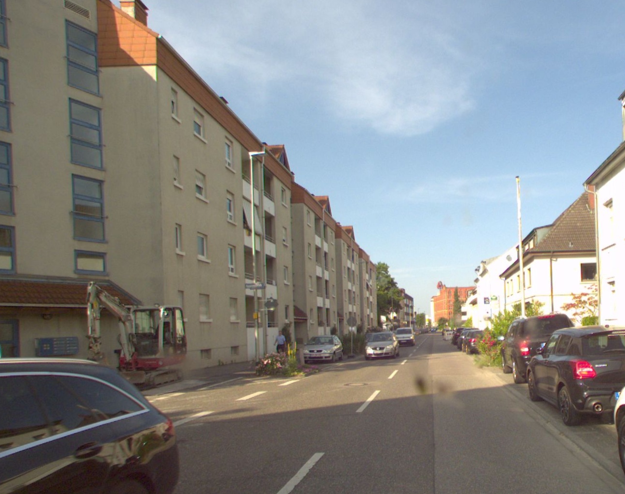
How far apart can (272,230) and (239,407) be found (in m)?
24.1

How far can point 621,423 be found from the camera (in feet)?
12.1

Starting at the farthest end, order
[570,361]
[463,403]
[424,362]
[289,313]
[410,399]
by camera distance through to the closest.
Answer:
[289,313], [424,362], [410,399], [463,403], [570,361]

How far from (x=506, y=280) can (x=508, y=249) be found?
12069 millimetres

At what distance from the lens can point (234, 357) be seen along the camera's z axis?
25.8 metres

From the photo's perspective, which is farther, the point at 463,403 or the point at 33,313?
the point at 33,313

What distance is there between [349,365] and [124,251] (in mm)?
9838

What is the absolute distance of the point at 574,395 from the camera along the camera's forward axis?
590 centimetres

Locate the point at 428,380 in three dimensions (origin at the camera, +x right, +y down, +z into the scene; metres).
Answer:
(3.29, 3.75, 12.79)

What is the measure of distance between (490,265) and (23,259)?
50.3 meters

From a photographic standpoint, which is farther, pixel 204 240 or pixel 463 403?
pixel 204 240

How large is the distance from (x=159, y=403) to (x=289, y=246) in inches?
1276

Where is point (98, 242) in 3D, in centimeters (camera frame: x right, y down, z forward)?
(-778, 3, 2085)

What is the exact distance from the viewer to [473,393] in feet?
32.4

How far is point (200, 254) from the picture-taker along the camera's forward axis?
78.5 feet

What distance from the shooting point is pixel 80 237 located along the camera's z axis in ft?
67.1

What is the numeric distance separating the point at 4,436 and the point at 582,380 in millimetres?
6216

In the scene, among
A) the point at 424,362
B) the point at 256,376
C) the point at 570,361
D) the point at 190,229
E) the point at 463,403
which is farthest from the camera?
the point at 190,229

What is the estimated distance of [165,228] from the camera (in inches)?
825

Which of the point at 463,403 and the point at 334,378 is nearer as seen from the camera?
the point at 463,403

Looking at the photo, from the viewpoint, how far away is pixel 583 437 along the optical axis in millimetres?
5334

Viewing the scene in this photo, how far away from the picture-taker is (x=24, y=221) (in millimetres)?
19340

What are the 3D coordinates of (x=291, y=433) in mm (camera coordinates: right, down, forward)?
(-302, 2723, 6950)
